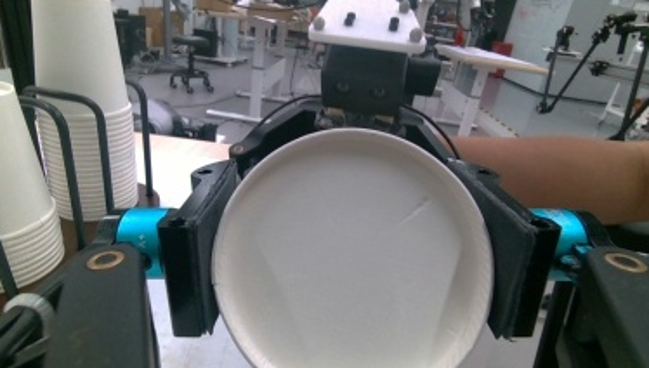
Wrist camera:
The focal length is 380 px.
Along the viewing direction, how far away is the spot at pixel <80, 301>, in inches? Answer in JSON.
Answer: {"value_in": 2.2}
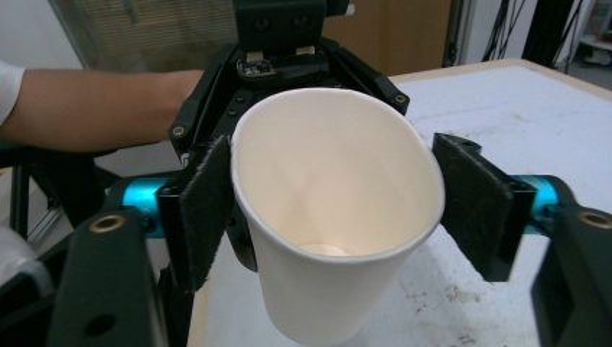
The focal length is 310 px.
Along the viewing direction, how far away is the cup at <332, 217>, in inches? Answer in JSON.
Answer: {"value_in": 5.5}
